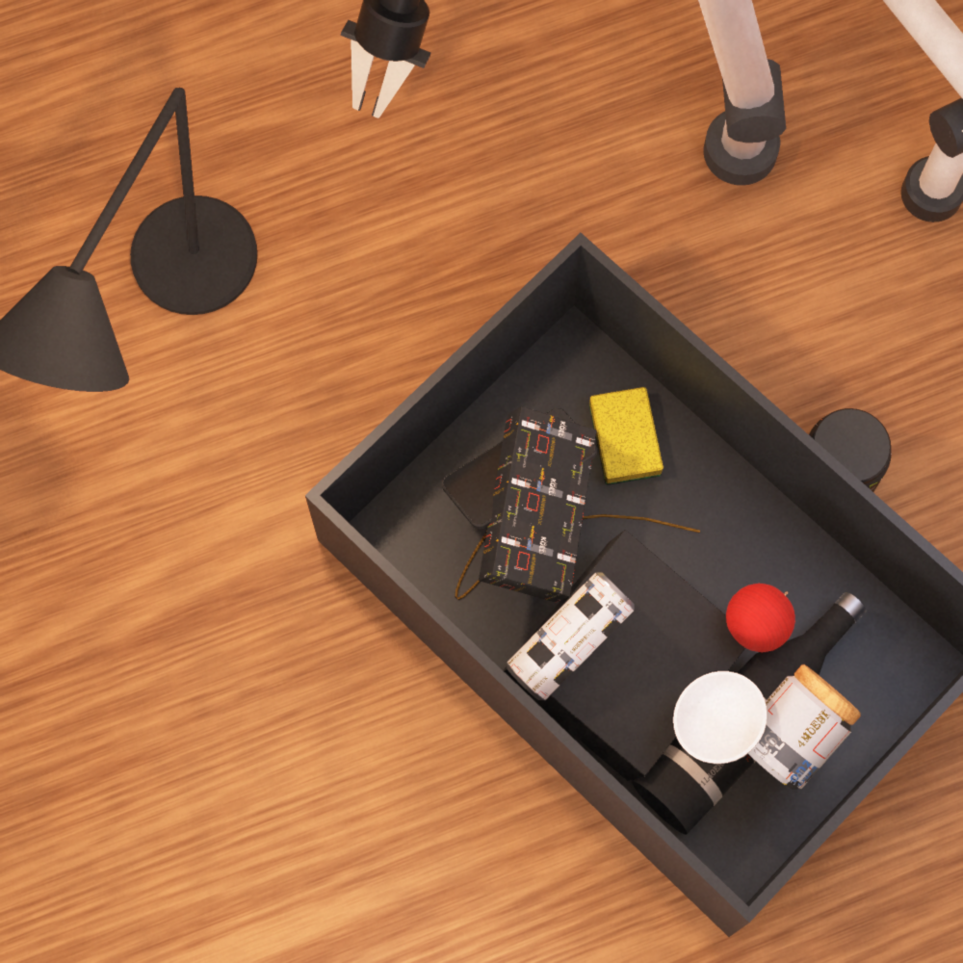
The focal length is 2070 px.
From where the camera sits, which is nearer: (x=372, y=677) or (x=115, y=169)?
(x=372, y=677)

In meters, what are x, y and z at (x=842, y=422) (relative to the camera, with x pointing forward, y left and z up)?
(2.165, -0.377, 0.062)

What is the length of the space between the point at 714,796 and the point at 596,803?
0.121 m

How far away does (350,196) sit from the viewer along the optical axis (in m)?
2.351

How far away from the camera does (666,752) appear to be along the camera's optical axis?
210.4cm

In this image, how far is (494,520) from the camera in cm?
210.6

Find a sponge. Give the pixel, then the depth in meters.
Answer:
(626, 435), 2.236 meters

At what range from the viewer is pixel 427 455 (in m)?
2.258

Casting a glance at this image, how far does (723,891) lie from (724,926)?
0.454 ft

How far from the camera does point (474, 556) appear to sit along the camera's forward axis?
2223 millimetres

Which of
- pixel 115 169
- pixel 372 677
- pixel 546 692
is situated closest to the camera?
pixel 546 692

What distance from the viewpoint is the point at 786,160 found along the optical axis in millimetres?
2364

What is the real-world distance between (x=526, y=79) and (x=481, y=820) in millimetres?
856

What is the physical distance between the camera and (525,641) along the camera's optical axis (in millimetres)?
2197

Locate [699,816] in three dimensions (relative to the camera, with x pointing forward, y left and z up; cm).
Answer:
(209.1, -22.0, -33.8)

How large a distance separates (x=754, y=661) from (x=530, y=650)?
0.828 ft

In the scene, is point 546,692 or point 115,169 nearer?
point 546,692

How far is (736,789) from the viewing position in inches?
84.69

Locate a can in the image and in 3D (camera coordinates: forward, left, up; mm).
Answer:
[570,637], at (2028, -87, -152)
